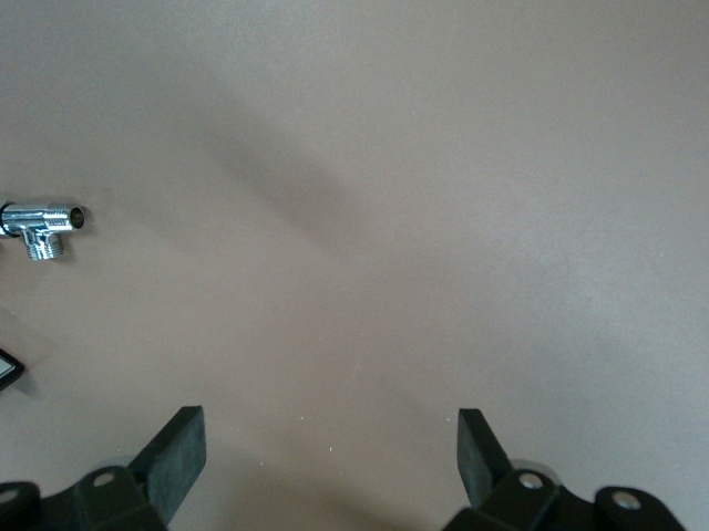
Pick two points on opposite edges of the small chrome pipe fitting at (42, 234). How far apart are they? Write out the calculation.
Actual span ≈ 3.8 cm
Endpoints: (42, 204), (42, 259)
Apparent span = 259 - 204 = 55 px
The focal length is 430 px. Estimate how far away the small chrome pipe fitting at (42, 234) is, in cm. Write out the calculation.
Depth = focal length × actual span / apparent span = 430 × 3.8 / 55 = 29.7 cm
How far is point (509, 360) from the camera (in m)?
0.309
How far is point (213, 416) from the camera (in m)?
0.338
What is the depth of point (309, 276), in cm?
30.0
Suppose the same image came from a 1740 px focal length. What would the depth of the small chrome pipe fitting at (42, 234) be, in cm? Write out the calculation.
Depth = focal length × actual span / apparent span = 1740 × 3.8 / 55 = 120.2 cm
